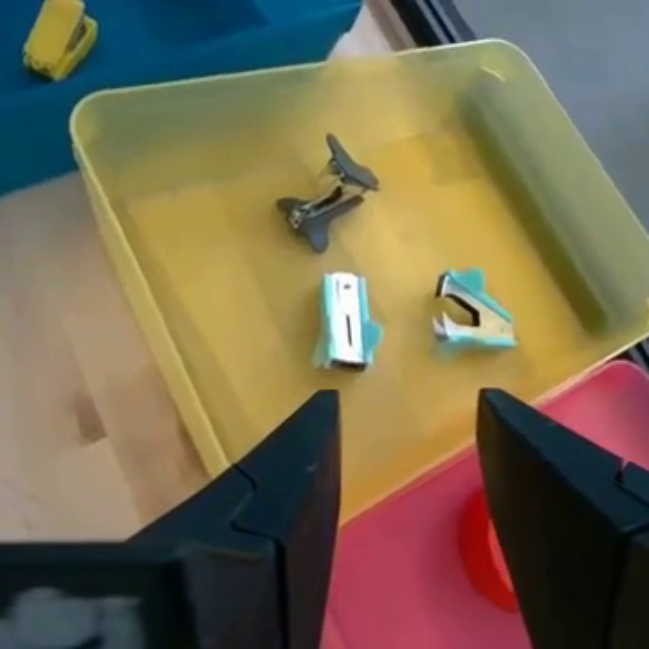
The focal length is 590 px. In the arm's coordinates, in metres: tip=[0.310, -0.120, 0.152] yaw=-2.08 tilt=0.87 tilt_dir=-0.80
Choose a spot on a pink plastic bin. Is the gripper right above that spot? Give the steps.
Pink plastic bin: pixel (408, 604)
Going straight down, the gripper lands at: (266, 531)
Offset right in the picture ≈ 0.066 m
Offset up in the picture ≈ -0.027 m
Picture right, in the arm's axes = (cos(yaw), sin(yaw)) = (cos(-2.08), sin(-2.08)) = (-0.487, -0.873)
Picture up, in the arm's axes = (-sin(yaw), cos(yaw)) = (0.873, -0.487)
Move = offset right × picture right + offset up × picture up = 0.066 × (-0.487, -0.873) + (-0.027) × (0.873, -0.487) = (-0.056, -0.044) m
New position = tip + move = (0.310, -0.120) + (-0.056, -0.044) = (0.254, -0.164) m
Length of the move = √((-0.056)² + (-0.044)²) = 0.071 m
Lined up (within 0.02 m)? 0.071 ≥ 0.02, so no
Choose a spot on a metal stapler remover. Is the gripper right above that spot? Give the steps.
Metal stapler remover: pixel (487, 334)
Going straight down, the gripper lands at: (266, 531)
Offset right in the picture ≈ 0.108 m
Offset up in the picture ≈ 0.104 m
Picture right, in the arm's axes = (cos(yaw), sin(yaw)) = (cos(-2.08), sin(-2.08)) = (-0.487, -0.873)
Picture up, in the arm's axes = (-sin(yaw), cos(yaw)) = (0.873, -0.487)
Move = offset right × picture right + offset up × picture up = 0.108 × (-0.487, -0.873) + 0.104 × (0.873, -0.487) = (0.038, -0.145) m
New position = tip + move = (0.310, -0.120) + (0.038, -0.145) = (0.348, -0.265) m
Length of the move = √(0.038² + (-0.145)²) = 0.150 m
Lined up (within 0.02 m)? 0.150 ≥ 0.02, so no
